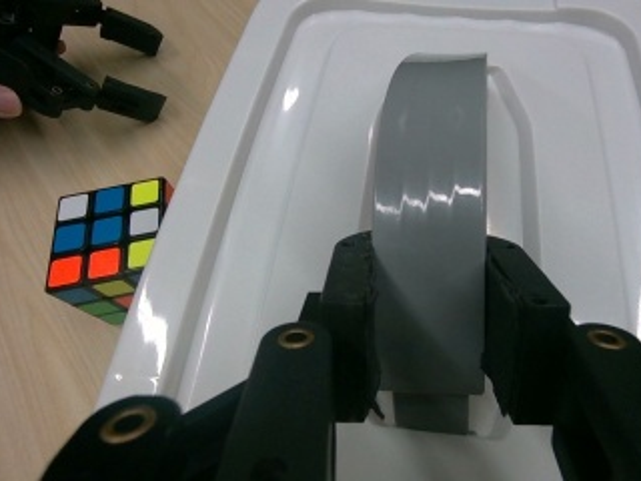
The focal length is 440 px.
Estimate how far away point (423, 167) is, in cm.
10.6
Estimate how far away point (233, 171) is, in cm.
19.8
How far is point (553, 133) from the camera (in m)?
0.217
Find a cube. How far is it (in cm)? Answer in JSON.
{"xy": [107, 217], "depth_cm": 22.2}
